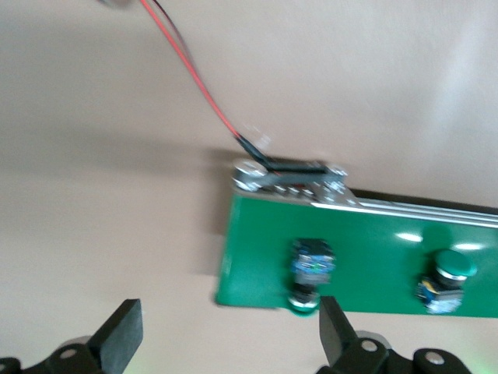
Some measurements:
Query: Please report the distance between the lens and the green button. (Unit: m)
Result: 0.350 m.
